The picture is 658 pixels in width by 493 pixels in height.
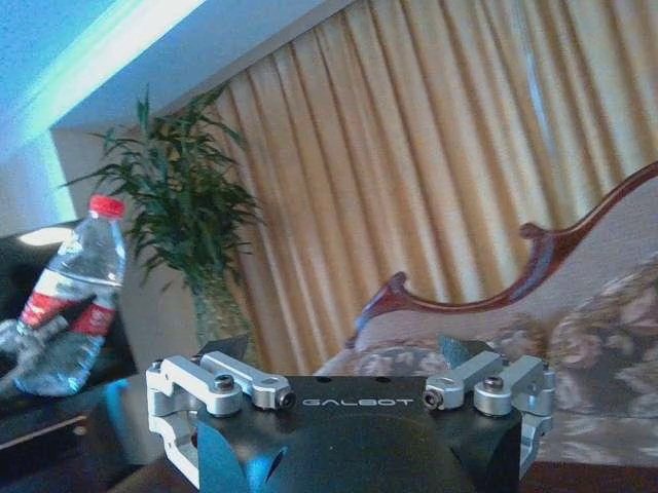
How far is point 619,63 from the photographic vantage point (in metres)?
1.699

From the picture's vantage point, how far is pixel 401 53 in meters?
2.103

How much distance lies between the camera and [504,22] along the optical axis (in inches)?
72.86

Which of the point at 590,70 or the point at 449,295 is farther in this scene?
the point at 449,295

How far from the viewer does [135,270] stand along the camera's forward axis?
8.724 feet

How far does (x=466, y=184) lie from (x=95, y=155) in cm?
232.0

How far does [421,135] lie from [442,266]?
28.03 inches

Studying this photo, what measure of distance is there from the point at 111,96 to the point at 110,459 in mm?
2064

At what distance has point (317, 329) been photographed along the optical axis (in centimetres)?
260.8

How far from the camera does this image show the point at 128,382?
8.118 feet

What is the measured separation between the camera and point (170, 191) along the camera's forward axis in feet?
6.582

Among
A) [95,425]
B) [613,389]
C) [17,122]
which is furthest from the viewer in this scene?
[17,122]

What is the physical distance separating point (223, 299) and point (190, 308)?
0.871 metres

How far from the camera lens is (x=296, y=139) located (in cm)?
248.8

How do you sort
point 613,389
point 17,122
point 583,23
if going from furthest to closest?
point 17,122 → point 583,23 → point 613,389

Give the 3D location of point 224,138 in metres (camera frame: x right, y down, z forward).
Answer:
(-0.672, -0.758, 2.718)

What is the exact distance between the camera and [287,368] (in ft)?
8.987

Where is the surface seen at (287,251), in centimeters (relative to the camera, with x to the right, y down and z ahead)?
(-24.1, 0.8, 265.3)

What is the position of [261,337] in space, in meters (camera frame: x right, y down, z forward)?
(-0.434, 0.611, 2.805)

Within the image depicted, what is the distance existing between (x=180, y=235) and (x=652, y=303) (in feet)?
6.266

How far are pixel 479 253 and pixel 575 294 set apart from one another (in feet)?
2.350

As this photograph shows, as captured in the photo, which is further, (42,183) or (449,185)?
(42,183)

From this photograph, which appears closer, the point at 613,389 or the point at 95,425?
the point at 613,389
